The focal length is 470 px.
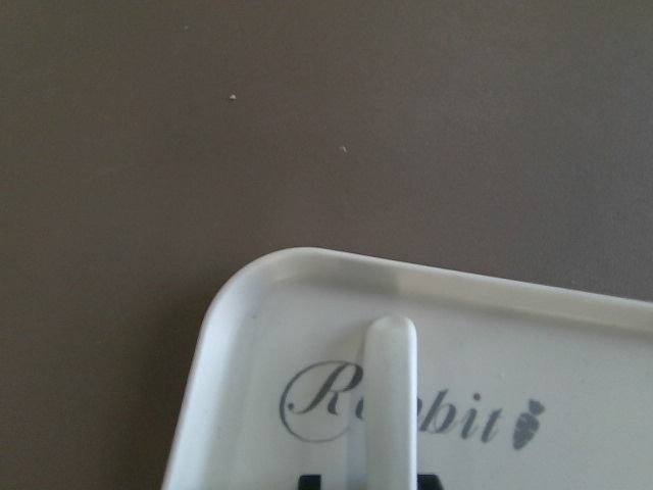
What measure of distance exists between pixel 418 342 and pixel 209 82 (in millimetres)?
137

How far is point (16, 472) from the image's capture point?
158mm

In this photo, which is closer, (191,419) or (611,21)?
(191,419)

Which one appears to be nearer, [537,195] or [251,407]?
[251,407]

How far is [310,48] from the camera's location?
0.204m

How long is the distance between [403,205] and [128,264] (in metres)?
0.107

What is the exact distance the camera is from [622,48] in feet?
0.660

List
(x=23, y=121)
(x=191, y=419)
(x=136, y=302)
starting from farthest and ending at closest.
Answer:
1. (x=23, y=121)
2. (x=136, y=302)
3. (x=191, y=419)

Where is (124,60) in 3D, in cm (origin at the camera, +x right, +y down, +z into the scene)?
(-8.8, -7.9, 20.5)

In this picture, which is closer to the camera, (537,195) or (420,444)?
(420,444)

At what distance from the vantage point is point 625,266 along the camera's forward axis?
0.570 ft

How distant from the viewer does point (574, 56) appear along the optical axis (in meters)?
0.200

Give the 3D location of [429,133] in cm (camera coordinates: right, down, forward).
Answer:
(4.1, -4.5, 19.1)

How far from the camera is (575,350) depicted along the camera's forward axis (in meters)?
0.163

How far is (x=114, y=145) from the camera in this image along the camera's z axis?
0.193 m

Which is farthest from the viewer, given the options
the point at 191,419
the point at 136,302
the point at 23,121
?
the point at 23,121

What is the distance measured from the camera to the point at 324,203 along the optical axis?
0.184 meters

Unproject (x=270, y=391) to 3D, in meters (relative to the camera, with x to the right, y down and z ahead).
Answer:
(-0.019, 0.051, 0.161)

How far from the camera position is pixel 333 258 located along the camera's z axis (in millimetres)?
165

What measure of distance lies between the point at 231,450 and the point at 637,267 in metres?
0.159

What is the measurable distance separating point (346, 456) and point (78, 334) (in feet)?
0.344

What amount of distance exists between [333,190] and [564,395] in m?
0.110

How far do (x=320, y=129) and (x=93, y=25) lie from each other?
0.115 metres
